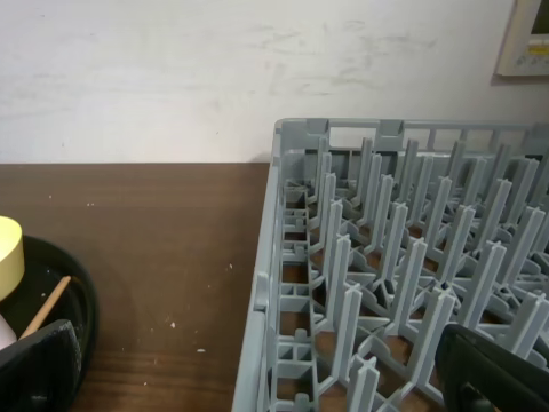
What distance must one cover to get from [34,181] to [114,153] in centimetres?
13.1

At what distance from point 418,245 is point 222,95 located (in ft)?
1.366

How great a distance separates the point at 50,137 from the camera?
0.609 meters

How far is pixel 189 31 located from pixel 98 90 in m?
0.175

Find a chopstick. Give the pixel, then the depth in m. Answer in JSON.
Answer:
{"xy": [46, 307], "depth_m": 0.321}

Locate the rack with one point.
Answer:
(438, 263)

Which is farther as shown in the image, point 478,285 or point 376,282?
point 376,282

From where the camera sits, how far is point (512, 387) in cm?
7.1

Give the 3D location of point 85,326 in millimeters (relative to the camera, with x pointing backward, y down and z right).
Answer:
(-303, 102, -160)

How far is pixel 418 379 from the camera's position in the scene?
256mm

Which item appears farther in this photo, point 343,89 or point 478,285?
point 343,89

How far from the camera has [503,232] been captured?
410mm

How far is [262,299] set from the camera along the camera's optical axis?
0.648 ft

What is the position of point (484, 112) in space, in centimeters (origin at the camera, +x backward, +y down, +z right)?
(-58.8, -14.4, 32.2)

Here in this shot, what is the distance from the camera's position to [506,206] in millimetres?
452

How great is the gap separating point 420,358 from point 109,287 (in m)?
0.282

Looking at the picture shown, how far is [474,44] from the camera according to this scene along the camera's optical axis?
0.539 m

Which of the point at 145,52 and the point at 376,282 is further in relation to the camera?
the point at 145,52

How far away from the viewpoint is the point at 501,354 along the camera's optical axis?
77mm
